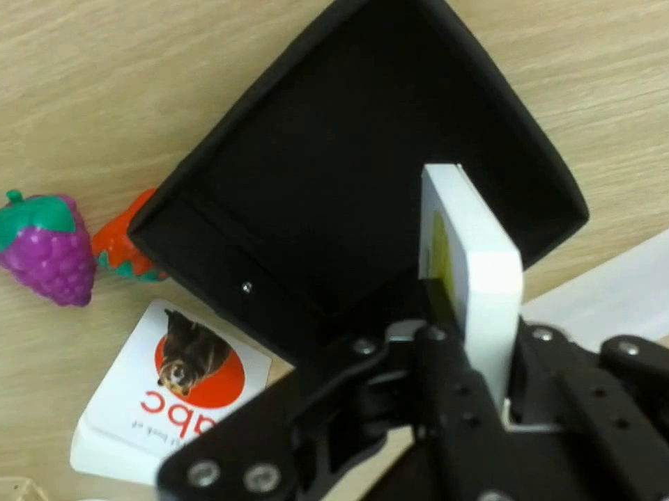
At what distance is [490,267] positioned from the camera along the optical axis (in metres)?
0.129

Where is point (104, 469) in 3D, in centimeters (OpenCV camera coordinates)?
(-11.9, 11.4, 27.5)

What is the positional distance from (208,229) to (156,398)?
98 millimetres

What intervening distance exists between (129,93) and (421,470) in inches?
9.85

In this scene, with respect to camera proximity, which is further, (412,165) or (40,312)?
(40,312)

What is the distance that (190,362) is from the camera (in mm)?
321

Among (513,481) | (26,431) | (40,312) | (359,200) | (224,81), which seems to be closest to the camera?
(513,481)

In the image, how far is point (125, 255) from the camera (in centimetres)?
27.5

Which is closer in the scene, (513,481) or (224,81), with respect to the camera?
(513,481)

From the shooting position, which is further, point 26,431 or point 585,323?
point 26,431

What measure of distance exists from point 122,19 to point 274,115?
82mm

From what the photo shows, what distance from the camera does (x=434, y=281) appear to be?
16.2 cm

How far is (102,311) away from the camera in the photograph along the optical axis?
13.88 inches

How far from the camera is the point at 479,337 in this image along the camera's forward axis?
0.428ft

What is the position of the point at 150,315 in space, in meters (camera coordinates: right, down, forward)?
(-0.114, 0.041, 0.328)

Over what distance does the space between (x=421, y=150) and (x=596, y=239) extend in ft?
0.409

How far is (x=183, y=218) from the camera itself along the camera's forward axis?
0.901 ft

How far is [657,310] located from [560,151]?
0.106 metres

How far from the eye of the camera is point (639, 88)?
0.826ft

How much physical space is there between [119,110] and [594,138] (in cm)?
25.3

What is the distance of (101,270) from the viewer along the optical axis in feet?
1.096

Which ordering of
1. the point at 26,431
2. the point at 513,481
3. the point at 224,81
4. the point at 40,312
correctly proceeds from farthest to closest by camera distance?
the point at 26,431
the point at 40,312
the point at 224,81
the point at 513,481

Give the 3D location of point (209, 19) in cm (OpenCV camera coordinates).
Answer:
(-5.9, -11.0, 24.9)
